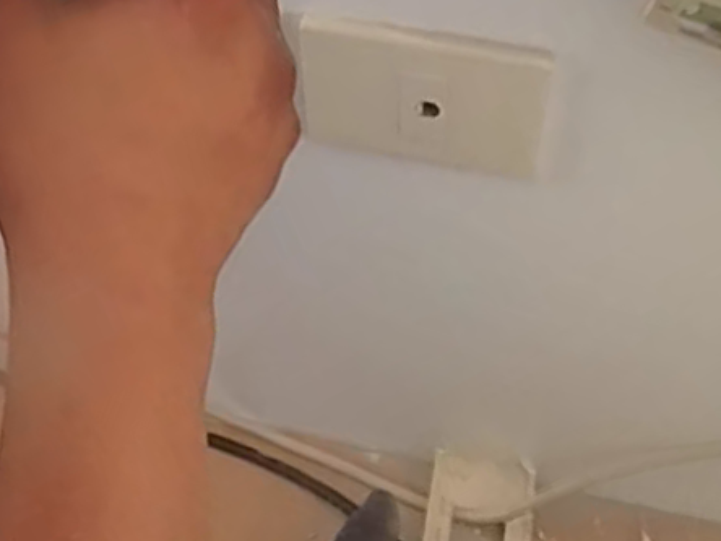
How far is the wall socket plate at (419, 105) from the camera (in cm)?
45.2
